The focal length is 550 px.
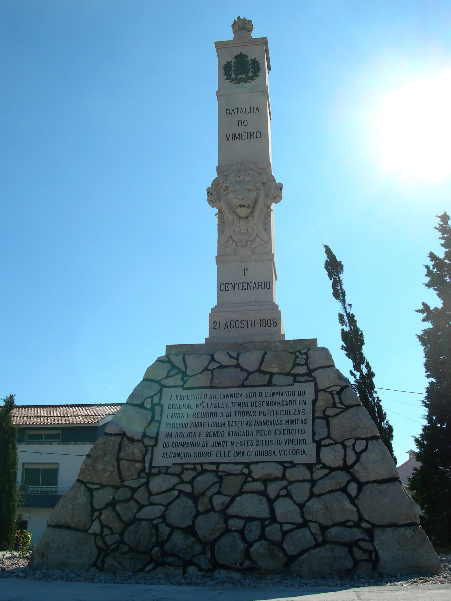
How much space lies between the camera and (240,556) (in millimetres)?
5688

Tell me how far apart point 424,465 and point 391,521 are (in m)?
7.87

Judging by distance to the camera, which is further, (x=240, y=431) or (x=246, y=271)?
(x=246, y=271)

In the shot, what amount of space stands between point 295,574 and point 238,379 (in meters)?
2.31

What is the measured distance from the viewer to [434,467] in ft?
42.1

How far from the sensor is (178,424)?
6.75 m

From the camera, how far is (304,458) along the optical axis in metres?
6.23

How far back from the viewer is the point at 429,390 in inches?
533

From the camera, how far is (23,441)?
24.9m

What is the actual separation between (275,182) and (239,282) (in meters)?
1.71

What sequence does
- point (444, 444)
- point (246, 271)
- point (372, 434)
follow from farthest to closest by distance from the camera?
point (444, 444), point (246, 271), point (372, 434)

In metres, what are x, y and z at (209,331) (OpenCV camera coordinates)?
(-0.23, 0.45, 7.90)

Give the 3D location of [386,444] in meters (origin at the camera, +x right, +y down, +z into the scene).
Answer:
(4.69, 4.20, 15.95)

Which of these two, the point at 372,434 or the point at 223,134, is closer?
the point at 372,434

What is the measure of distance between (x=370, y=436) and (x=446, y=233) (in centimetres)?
1033

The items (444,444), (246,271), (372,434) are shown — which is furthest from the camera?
(444,444)

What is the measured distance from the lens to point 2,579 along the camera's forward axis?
16.9ft

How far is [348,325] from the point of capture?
61.9 ft

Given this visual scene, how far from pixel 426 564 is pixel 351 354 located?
42.7 feet

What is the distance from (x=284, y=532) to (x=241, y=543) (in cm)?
47

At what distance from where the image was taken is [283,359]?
7043mm

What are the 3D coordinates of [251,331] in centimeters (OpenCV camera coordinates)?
(37, 44, 779)

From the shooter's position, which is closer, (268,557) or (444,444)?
(268,557)
